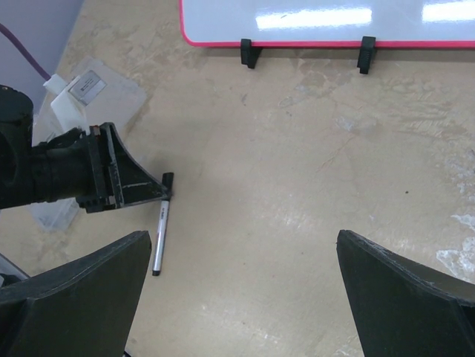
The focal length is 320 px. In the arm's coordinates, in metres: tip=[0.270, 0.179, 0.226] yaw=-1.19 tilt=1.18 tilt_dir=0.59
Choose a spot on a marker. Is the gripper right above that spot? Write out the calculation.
Marker: at (168, 176)
Going straight down, the gripper lands at: (340, 266)
Offset right in the image ≈ -0.223 m
Offset up in the image ≈ 0.129 m
Image right, in the arm's axes = (cos(yaw), sin(yaw)) = (cos(-1.19), sin(-1.19)) = (0.372, -0.928)
Image up, in the arm's axes = (-sin(yaw), cos(yaw)) = (0.928, 0.372)
Move = offset right × image right + offset up × image up = -0.223 × (0.372, -0.928) + 0.129 × (0.928, 0.372) = (0.037, 0.255) m
Goal = tip + move = (0.270, 0.179) + (0.037, 0.255) = (0.307, 0.434) m
Length of the move = √(0.037² + 0.255²) = 0.258 m
Lined up (within 0.02 m)? 0.258 ≥ 0.02, so no
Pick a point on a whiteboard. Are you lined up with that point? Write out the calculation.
Whiteboard: at (474, 24)
Going straight down, the gripper lands at: (340, 266)
Offset right in the image ≈ 0.148 m
Offset up in the image ≈ 0.200 m
Image right, in the arm's axes = (cos(yaw), sin(yaw)) = (cos(-1.19), sin(-1.19)) = (0.372, -0.928)
Image up, in the arm's axes = (-sin(yaw), cos(yaw)) = (0.928, 0.372)
Move = offset right × image right + offset up × image up = 0.148 × (0.372, -0.928) + 0.200 × (0.928, 0.372) = (0.241, -0.063) m
Goal = tip + move = (0.270, 0.179) + (0.241, -0.063) = (0.511, 0.116) m
Length of the move = √(0.241² + (-0.063)²) = 0.249 m
Lined up (within 0.02 m)? 0.249 ≥ 0.02, so no
